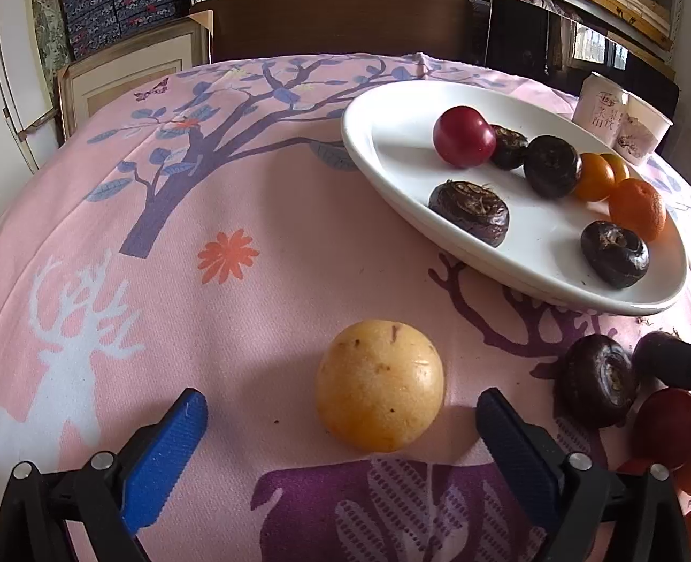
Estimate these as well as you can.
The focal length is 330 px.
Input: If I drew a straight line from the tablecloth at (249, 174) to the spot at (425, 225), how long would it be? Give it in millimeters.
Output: 127
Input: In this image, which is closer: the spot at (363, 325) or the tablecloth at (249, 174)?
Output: spot at (363, 325)
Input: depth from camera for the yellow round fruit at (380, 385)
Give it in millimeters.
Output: 88
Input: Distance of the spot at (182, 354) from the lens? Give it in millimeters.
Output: 121
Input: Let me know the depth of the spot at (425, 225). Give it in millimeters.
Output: 126
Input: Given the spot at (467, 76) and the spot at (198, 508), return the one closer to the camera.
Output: spot at (198, 508)
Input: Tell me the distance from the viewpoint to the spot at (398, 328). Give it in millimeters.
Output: 100
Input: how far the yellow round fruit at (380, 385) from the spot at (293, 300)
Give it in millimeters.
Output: 63
